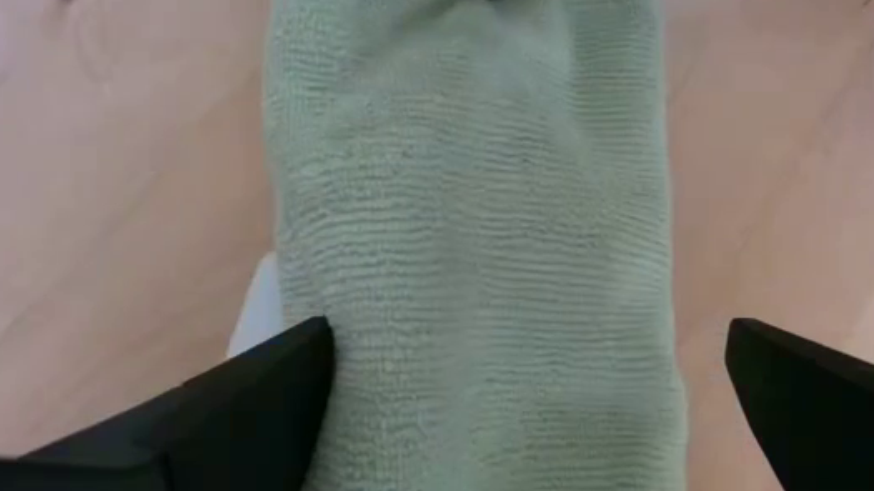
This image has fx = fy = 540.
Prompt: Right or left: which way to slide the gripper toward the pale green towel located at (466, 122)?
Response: The pale green towel located at (466, 122)? left.

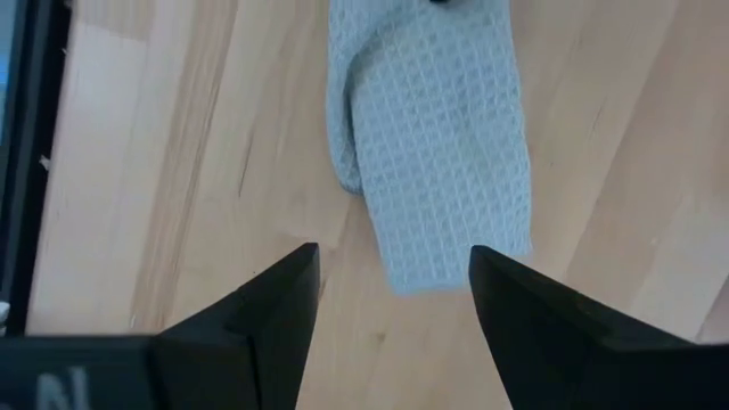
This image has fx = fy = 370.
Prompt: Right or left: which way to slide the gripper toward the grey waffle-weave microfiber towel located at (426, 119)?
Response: The grey waffle-weave microfiber towel located at (426, 119)? right.

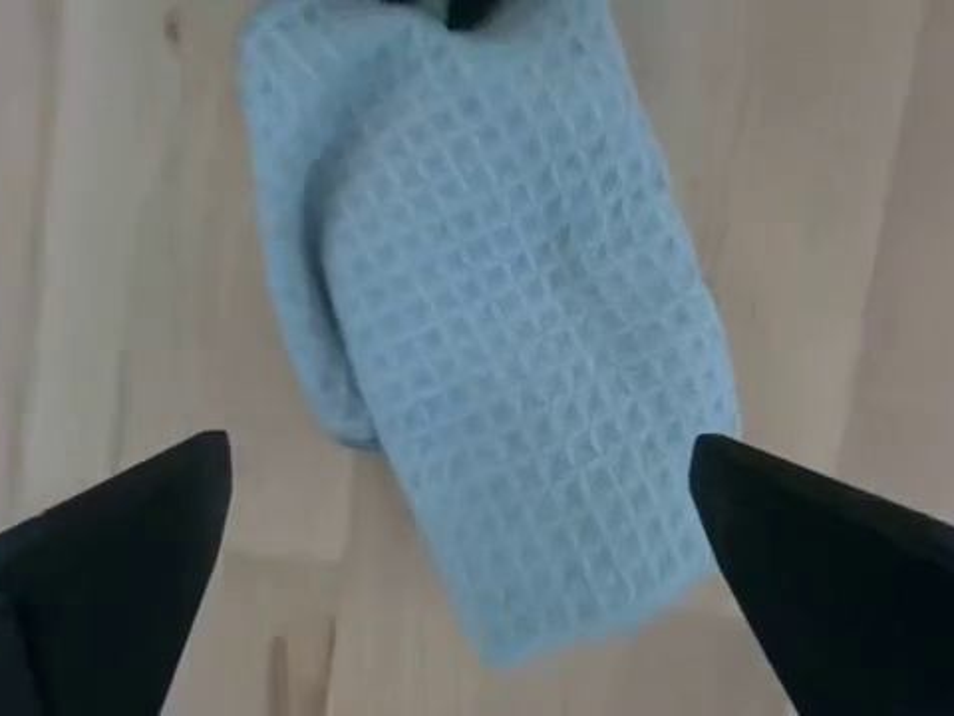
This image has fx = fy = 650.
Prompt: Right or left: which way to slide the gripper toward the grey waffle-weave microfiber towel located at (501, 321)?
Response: The grey waffle-weave microfiber towel located at (501, 321)? right.

